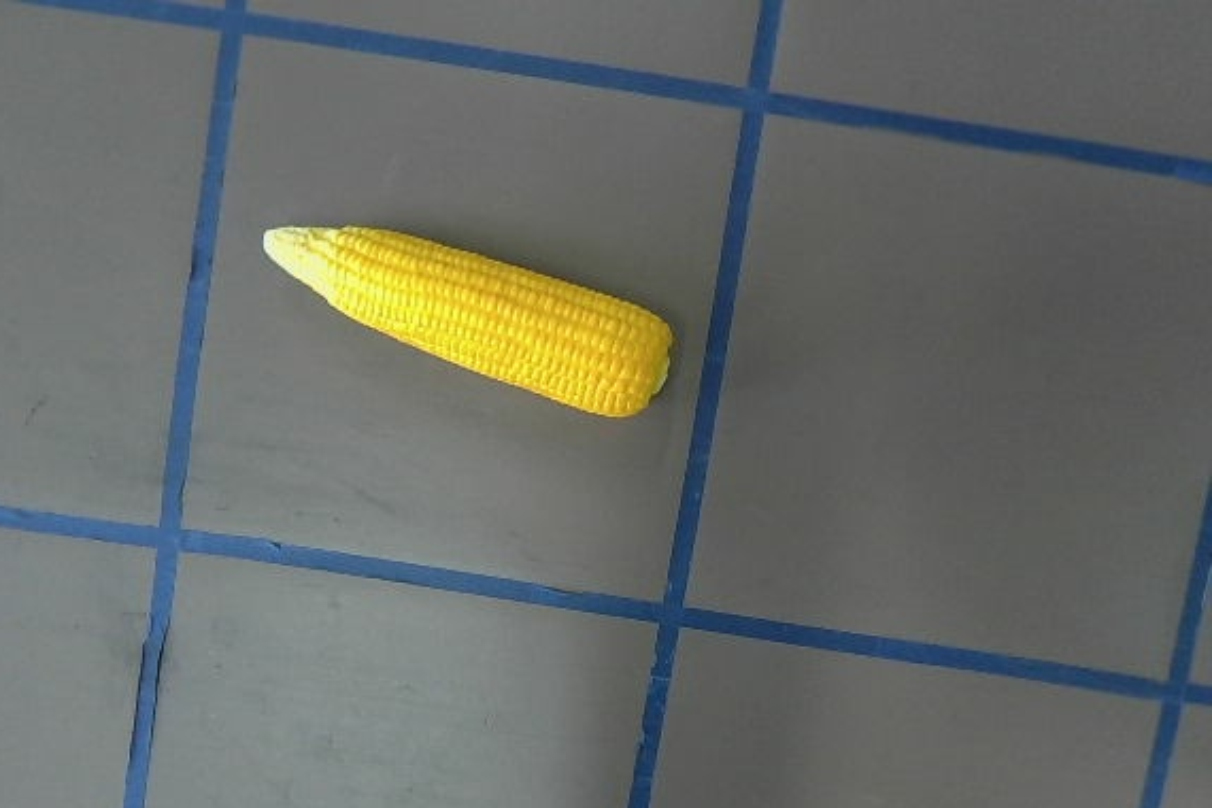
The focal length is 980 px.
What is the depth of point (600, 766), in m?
0.47
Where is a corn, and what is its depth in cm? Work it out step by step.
Position in the image: (492, 324)
Edges: (264, 246), (667, 376)
Apparent span = sqrt((667 - 264)**2 + (376 - 246)**2) = 423 px
Real span ~ 18.4 cm
Depth = focal length * real span / apparent span = 980 * 18.4 / 423 = 42.6 cm
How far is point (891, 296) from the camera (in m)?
0.45
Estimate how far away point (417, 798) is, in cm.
47.3
